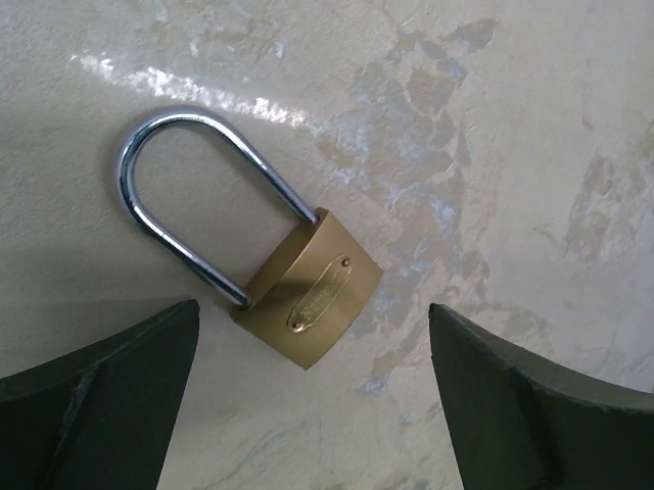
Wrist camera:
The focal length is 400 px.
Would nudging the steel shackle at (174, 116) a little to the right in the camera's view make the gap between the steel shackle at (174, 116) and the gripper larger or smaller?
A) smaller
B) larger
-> A)
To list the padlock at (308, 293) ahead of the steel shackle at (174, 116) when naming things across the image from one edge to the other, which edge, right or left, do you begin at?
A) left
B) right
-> B)
